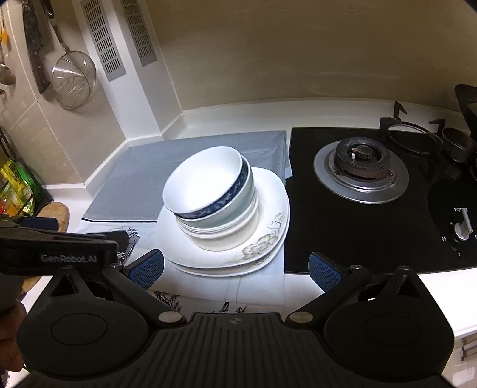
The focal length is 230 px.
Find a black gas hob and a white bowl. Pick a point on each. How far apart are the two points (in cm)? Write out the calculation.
Black gas hob: at (411, 229), depth ≈ 27.7 cm
White bowl: at (204, 177), depth ≈ 31.6 cm
Difference in the image plane ≈ 33.7 cm
Depth difference = 31.6 - 27.7 = 3.9 cm
Distance = √(difference in the image plane² + depth difference²) = √(33.7² + 3.9²) = 33.9 cm
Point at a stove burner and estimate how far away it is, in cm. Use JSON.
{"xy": [376, 179], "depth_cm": 35.3}
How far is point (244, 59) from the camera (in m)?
0.55
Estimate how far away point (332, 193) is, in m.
0.37
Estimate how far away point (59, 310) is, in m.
0.05
